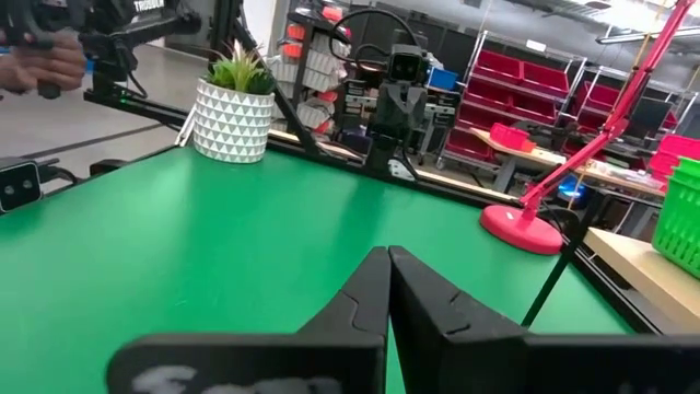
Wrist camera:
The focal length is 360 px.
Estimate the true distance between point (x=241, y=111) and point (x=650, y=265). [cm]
Roughly 54.7cm.
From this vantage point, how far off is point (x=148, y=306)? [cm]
Roughly 28.7cm.
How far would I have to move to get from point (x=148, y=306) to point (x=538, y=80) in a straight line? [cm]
Roughly 426.1cm.
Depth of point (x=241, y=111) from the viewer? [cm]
Roughly 58.0cm.
